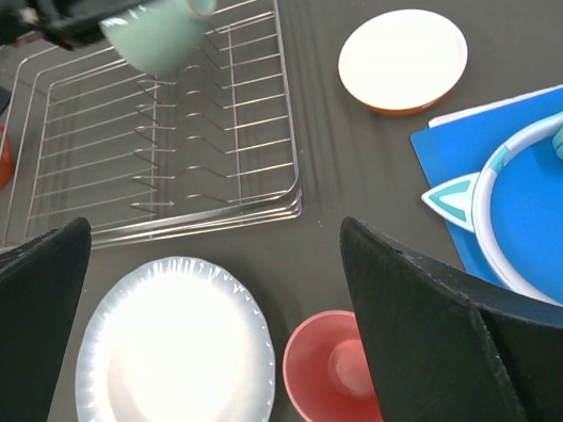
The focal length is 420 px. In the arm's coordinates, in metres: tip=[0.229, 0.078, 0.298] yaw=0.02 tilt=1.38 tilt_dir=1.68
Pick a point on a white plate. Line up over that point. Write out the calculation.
White plate: at (174, 347)
Where the gripper would land: (338, 326)
Error right in the image ~ -0.163 m
Error up in the image ~ -0.014 m
Image right, in the arm's axes = (cos(yaw), sin(yaw)) = (cos(0.02), sin(0.02)) = (1.000, 0.020)
Image up, in the arm's axes = (-sin(yaw), cos(yaw)) = (-0.020, 1.000)
Move = error right * image right + error up * image up = -0.163 * (1.000, 0.020) + (-0.014) * (-0.020, 1.000) = (-0.163, -0.017) m
Target = tip + move = (0.229, 0.078) + (-0.163, -0.017) = (0.066, 0.061) m
Length of the move = sqrt((-0.163)**2 + (-0.017)**2) = 0.164 m
Already lined up (within 0.02 m)? 0.164 >= 0.02, so no
